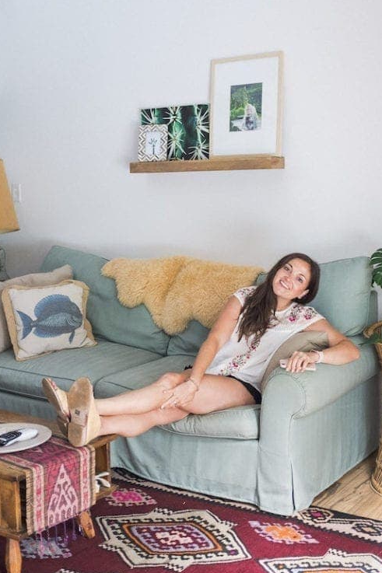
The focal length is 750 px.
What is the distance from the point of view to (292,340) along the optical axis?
3015 mm

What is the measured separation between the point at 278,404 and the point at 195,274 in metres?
1.01

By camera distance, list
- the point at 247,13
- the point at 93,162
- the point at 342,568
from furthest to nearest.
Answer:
the point at 93,162 → the point at 247,13 → the point at 342,568

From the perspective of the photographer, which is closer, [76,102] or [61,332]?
[61,332]

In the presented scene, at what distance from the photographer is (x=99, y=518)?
2847 millimetres

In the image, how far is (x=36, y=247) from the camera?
15.5ft

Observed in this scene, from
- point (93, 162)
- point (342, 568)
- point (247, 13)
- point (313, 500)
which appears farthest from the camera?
point (93, 162)

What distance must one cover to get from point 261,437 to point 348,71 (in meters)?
1.70

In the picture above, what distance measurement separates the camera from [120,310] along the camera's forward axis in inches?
151

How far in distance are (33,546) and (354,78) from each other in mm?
2356

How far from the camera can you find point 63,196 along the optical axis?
456cm

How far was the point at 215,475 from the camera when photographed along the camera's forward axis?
2.98 metres

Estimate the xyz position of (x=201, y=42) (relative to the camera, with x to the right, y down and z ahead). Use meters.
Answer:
(0.05, -1.26, 3.85)

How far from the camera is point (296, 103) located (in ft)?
11.7

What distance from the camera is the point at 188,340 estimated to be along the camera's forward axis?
11.8ft

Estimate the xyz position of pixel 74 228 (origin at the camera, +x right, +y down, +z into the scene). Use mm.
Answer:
(-702, -352, 4538)

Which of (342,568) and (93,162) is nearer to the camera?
(342,568)

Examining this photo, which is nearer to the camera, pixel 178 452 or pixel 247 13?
pixel 178 452

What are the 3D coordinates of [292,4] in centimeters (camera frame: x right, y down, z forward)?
(48, -134, 351)

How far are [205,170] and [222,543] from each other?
1851 millimetres

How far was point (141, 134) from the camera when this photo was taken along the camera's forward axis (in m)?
4.04

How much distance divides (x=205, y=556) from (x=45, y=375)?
3.96 feet

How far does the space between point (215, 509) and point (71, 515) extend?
0.63 metres
